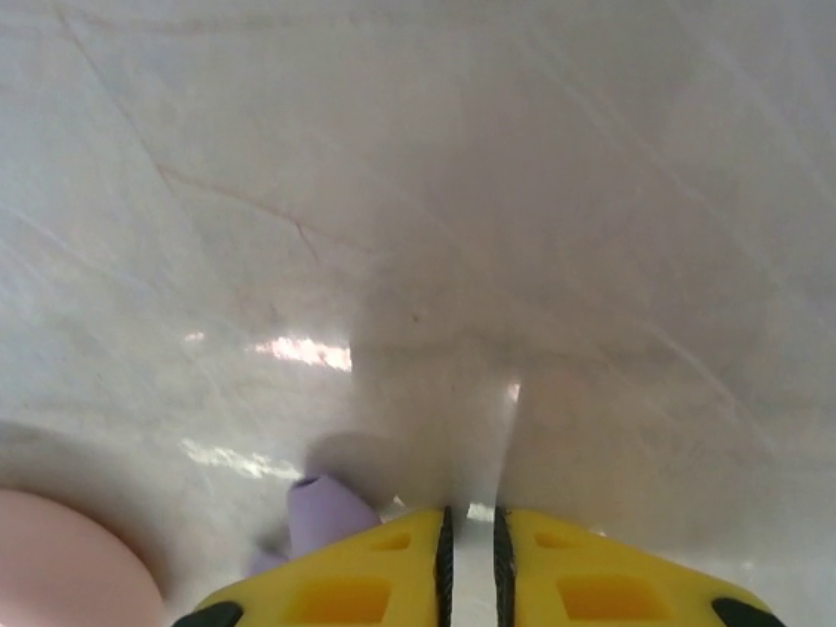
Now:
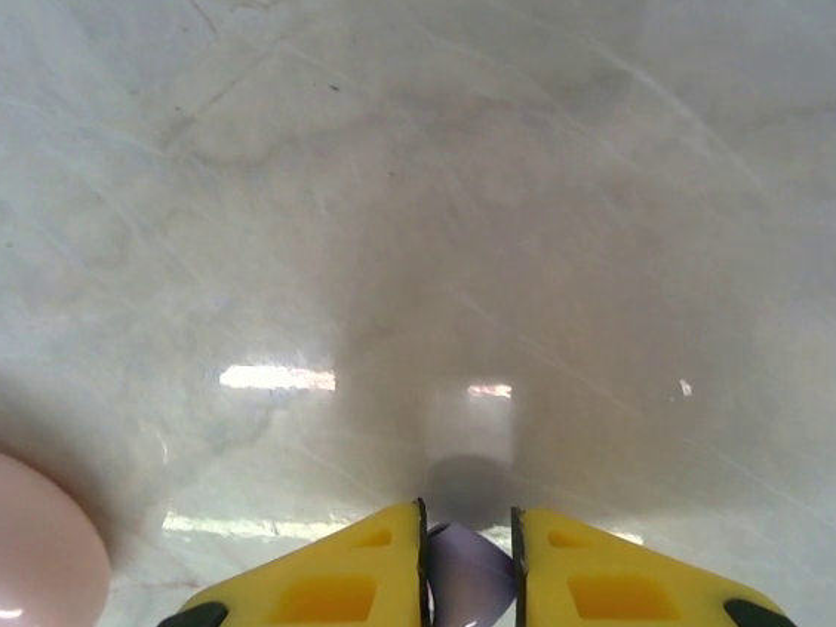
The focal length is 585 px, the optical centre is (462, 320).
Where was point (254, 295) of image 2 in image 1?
[311, 450]
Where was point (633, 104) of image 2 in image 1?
[674, 373]
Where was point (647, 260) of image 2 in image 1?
[662, 482]
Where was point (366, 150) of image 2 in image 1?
[434, 366]
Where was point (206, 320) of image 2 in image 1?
[265, 461]
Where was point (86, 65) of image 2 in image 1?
[198, 264]
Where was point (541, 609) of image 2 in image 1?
on the gripper
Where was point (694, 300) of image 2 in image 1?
[697, 516]
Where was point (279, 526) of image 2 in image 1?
hidden
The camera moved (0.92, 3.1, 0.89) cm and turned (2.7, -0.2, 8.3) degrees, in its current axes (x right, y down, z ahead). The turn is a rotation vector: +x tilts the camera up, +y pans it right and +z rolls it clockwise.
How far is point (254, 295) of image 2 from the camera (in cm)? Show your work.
Same point in image 1: (311, 450)
Lens distortion: small
Without the rotation = (311, 450) rotated by (-2.7, 0.2, -8.3) degrees = (334, 500)
Parallax in y = 500 - 295 = 205 px
Pixels from centre = 500 - 320 = 180 px
Depth = (focal length × move down - pixels from centre × move ahead) / parallax = (585 × 3.1 - 180 × 0.89) / 205 = (1813.5 - 160.2) / 205 = 1653.3 / 205 = 8.1 cm
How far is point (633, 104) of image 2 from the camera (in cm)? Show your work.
Same point in image 1: (674, 373)
Lens distortion: small
Without the rotation = (674, 373) rotated by (-2.7, 0.2, -8.3) degrees = (685, 369)
Parallax in y = 369 - 104 = 265 px
Pixels from centre = 369 - 320 = 49 px
Depth = (focal length × move down - pixels from centre × move ahead) / parallax = (585 × 3.1 - 49 × 0.89) / 265 = (1813.5 - 43.61) / 265 = 1769.89 / 265 = 6.7 cm
